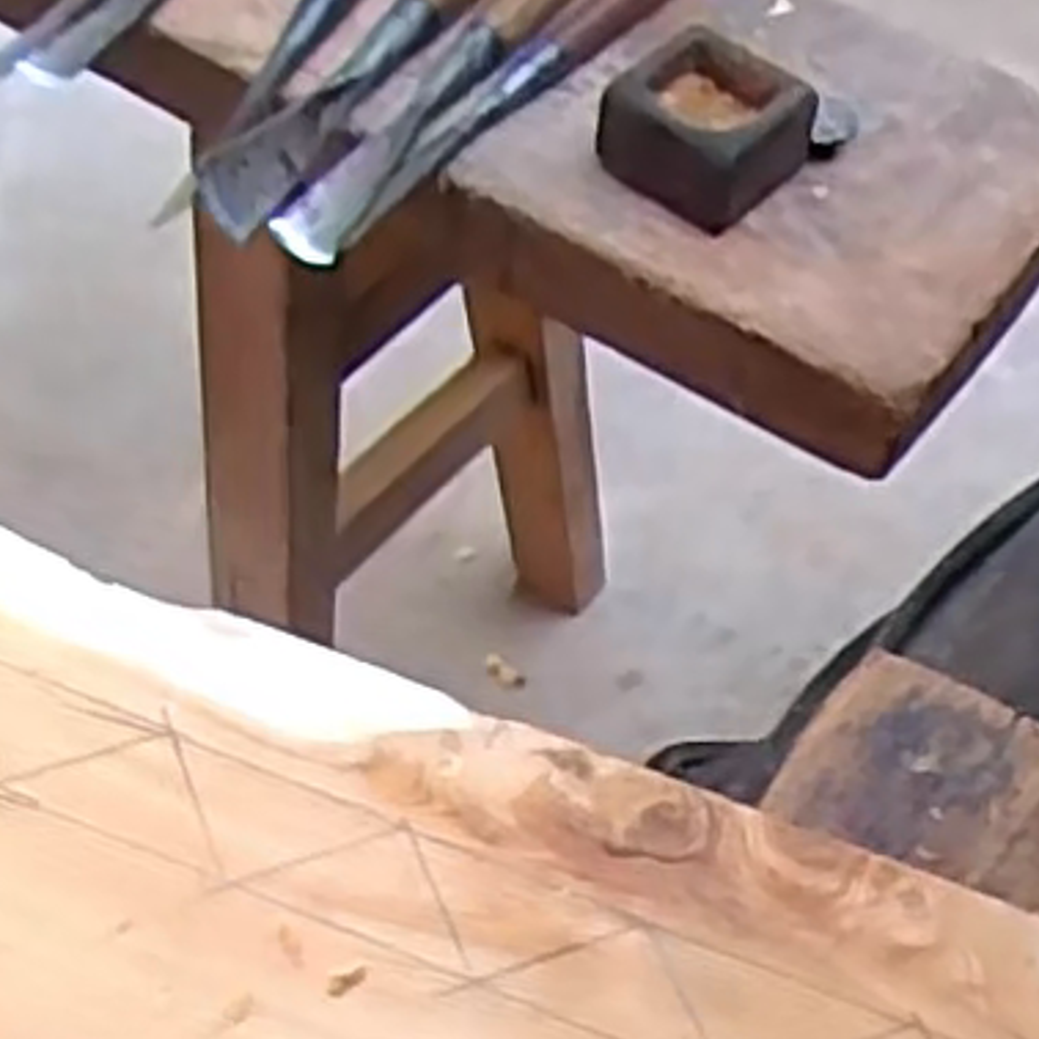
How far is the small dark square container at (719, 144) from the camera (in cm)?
48.2
